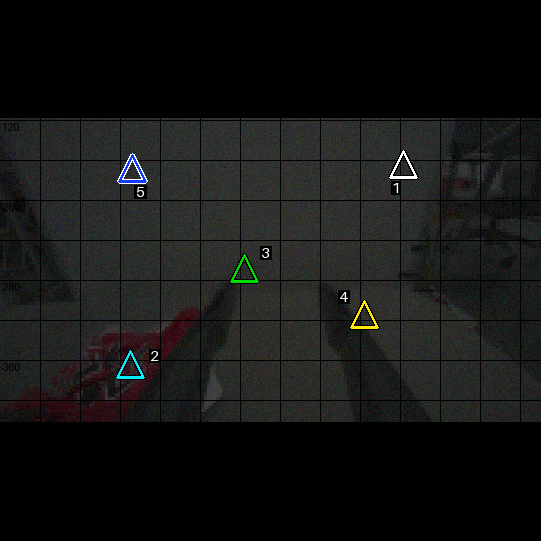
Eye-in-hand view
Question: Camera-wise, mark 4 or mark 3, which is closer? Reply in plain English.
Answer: Of mark 3 and mark 4, the one nearer the lens is mark 4.

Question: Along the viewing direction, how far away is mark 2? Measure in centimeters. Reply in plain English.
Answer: Measured from the camera, mark 2 is 19.4 cm away.

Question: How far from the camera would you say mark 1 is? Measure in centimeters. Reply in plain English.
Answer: Along the camera's viewing axis, mark 1 is 53.8 cm out.

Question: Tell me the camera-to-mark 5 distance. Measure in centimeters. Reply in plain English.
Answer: From where the picture was taken, mark 5 is about 55.7 cm away.

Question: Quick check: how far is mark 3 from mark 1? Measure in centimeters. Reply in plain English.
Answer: The distance separating mark 3 and mark 1 is roughly 53.7 cm.

